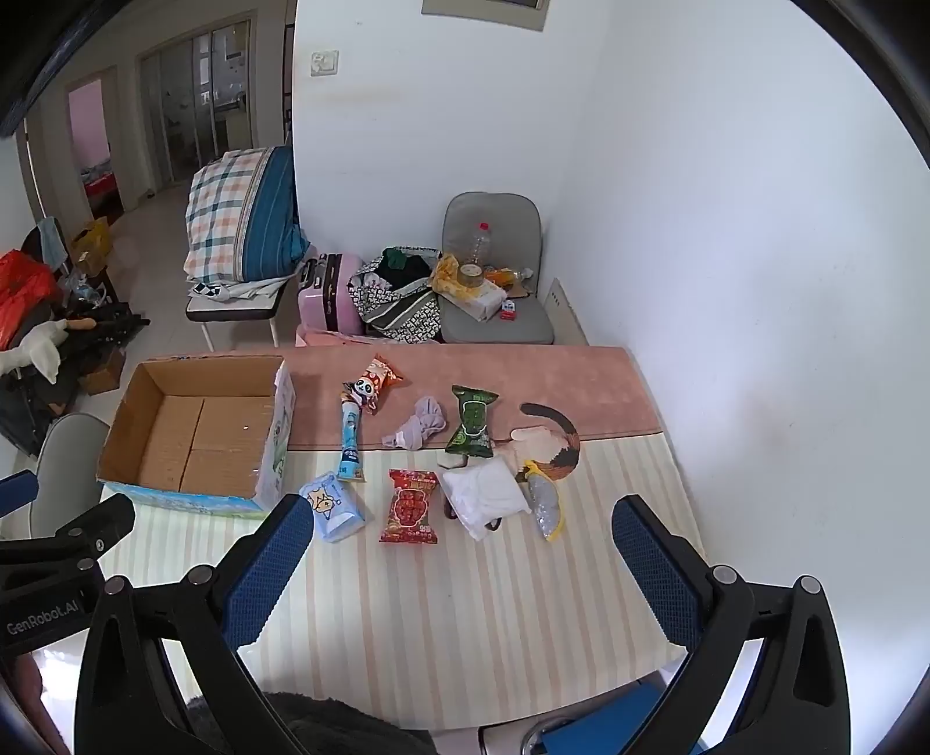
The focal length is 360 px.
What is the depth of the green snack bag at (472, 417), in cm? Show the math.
Physical size ≈ 11.0 cm
Endpoints: (468, 455), (476, 389)
Apparent size = √((476 - 468)² + (455 - 389)²) = 66 px
Depth = focal length × physical size / apparent size = 360 × 11.0 / 66 = 60.0 cm
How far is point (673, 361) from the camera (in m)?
0.65
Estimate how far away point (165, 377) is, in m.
0.50
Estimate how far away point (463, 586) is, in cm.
45.6
